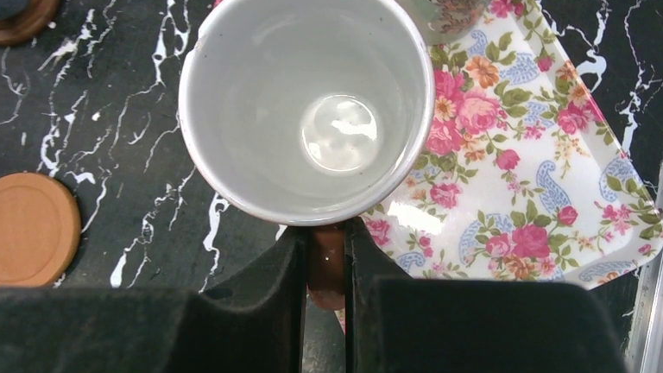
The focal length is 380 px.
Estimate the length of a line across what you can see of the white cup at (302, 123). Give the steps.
Physical size ≈ 7.8 cm
Edges: (183, 62), (405, 176)
Size in the image = √((405 − 183)² + (176 − 62)²) = 250 px
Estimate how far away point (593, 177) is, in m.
0.25
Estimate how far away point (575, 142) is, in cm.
25.6
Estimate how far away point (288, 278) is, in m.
0.09
